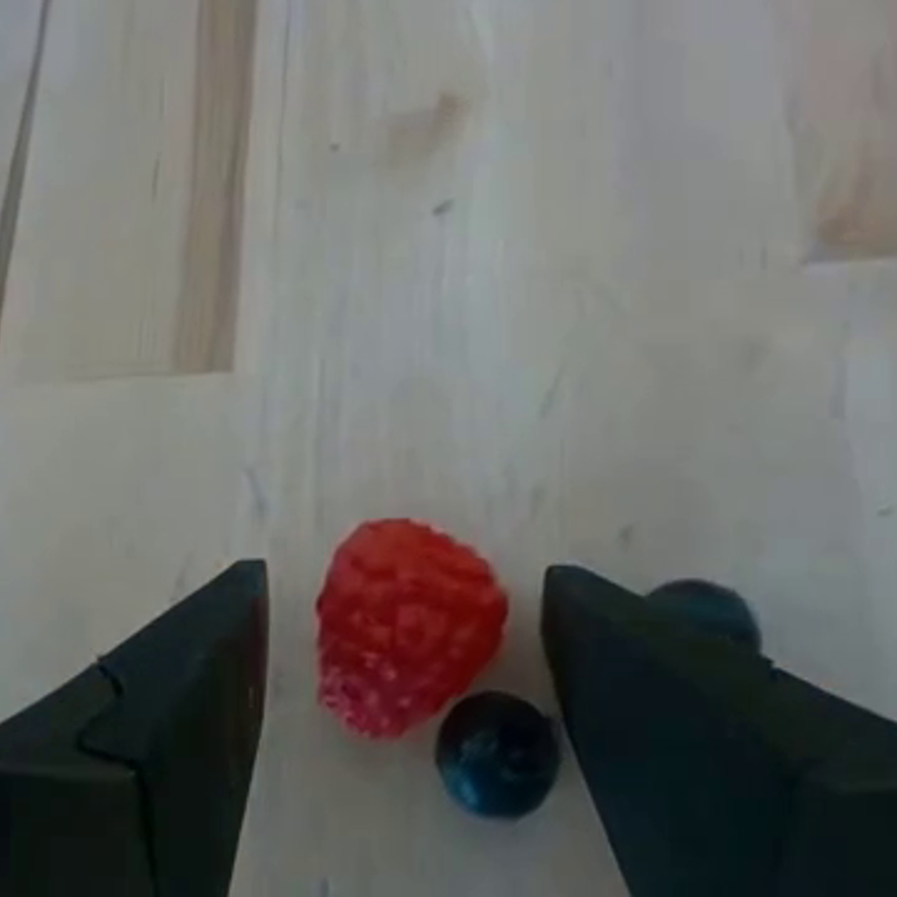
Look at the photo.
The distance from the red raspberry @ (409, 621) to the dark blueberry @ (494, 753) is 2.0 centimeters.
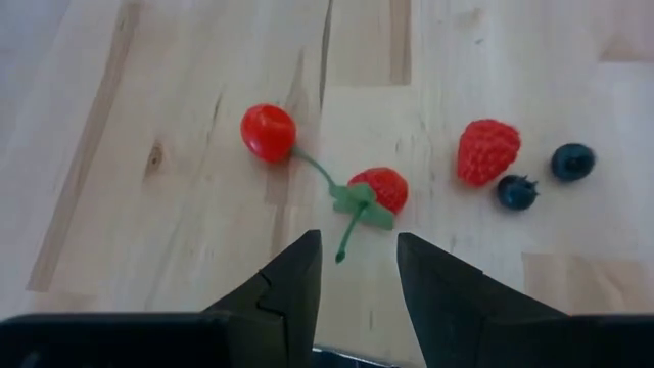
The distance from the round red cherry @ (268, 134) to the bumpy red raspberry @ (487, 152) is 9.1 centimeters.
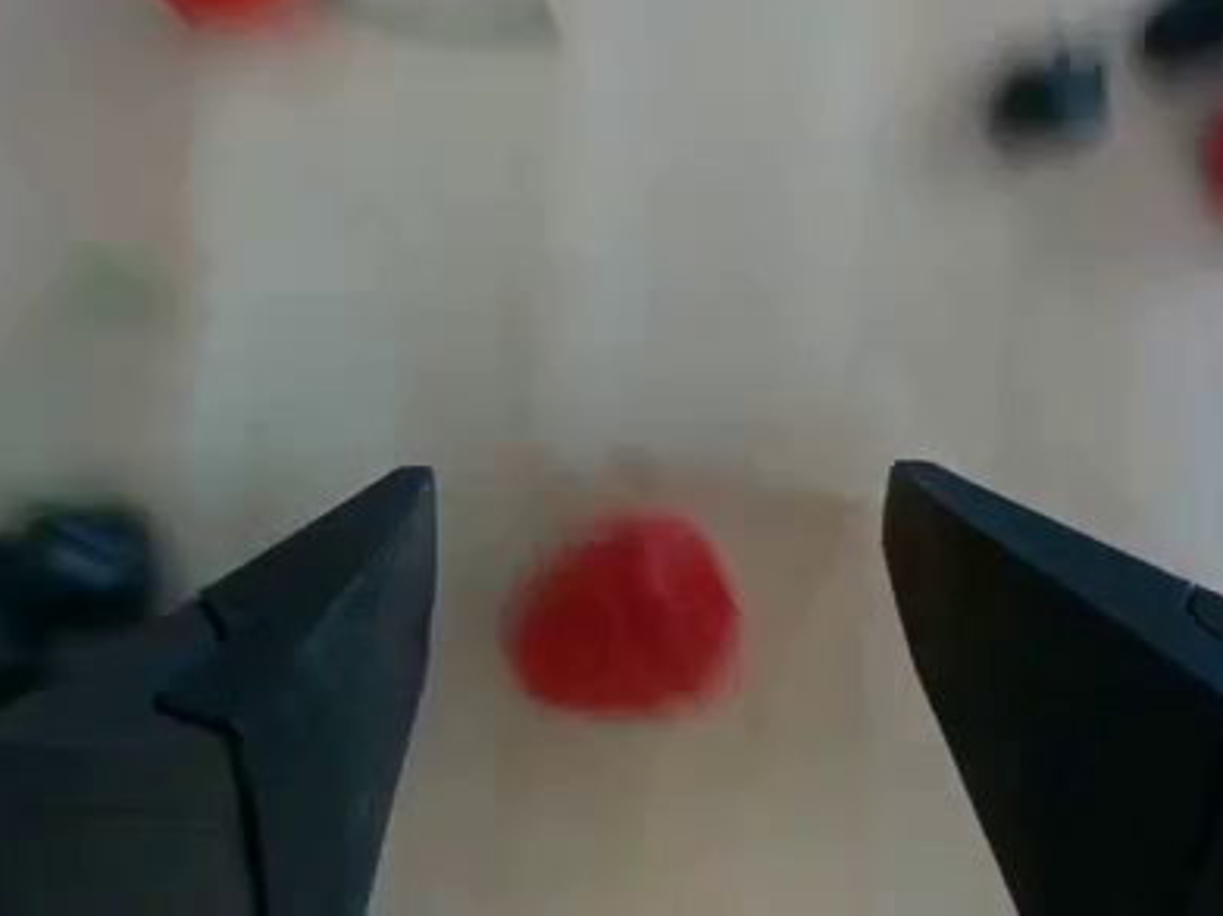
The distance from the green stem @ (445, 17) to the dark berry @ (48, 570) is 8.7 centimeters.
